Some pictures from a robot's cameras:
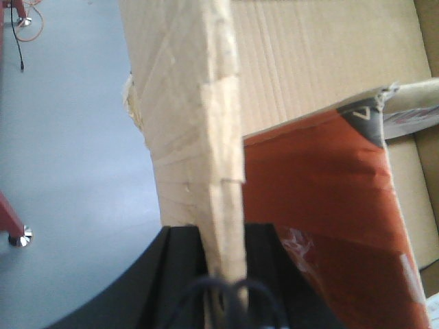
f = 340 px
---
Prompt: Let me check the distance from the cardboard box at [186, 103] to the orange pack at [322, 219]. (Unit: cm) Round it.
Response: 11

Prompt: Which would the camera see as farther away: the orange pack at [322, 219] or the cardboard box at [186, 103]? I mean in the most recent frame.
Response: orange pack

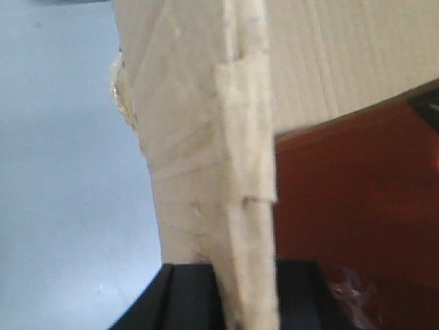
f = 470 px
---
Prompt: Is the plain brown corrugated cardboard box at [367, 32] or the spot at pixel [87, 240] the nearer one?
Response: plain brown corrugated cardboard box at [367, 32]

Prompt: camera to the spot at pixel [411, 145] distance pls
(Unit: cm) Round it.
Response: 14

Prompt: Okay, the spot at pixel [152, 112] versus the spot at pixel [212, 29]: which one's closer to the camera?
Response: spot at pixel [212, 29]

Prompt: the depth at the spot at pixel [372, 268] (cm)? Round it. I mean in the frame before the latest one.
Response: 15

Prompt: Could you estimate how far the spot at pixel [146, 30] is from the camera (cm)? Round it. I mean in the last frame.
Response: 15

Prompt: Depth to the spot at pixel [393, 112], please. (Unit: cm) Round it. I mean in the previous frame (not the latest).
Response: 16

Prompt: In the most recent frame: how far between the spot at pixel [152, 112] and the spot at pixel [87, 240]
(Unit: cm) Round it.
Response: 113

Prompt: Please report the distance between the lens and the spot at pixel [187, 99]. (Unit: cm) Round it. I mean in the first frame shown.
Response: 10

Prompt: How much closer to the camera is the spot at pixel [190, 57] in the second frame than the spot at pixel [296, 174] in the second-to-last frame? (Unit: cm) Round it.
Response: 8

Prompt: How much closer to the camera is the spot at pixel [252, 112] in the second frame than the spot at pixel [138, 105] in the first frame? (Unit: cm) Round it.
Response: 13

